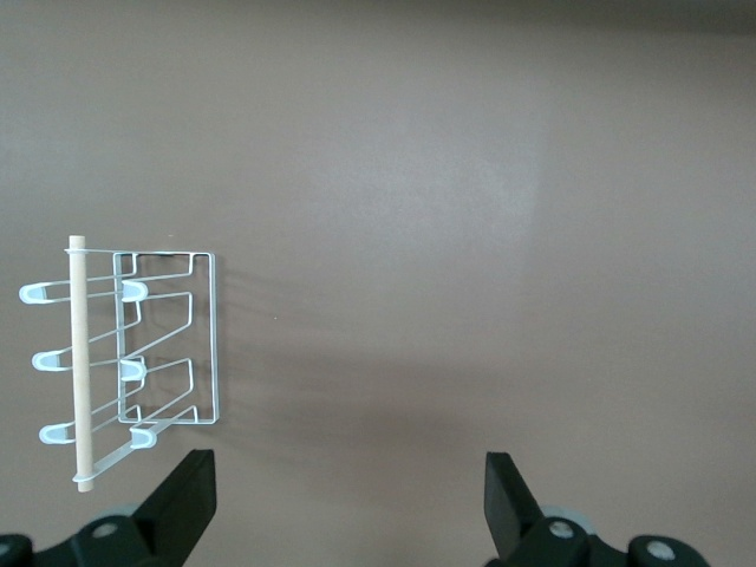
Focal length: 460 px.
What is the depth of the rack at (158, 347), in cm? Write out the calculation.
Real size ≈ 26.4 cm
Edge pixels: (117, 251), (121, 460)
Size in pixels = √((121 − 117)² + (460 − 251)²) = 209 px
Depth = focal length × real size / size in pixels = 460 × 26.4 / 209 = 58.1 cm
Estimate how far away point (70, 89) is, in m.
0.588
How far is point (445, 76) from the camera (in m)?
0.565
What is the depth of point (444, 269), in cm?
58.6
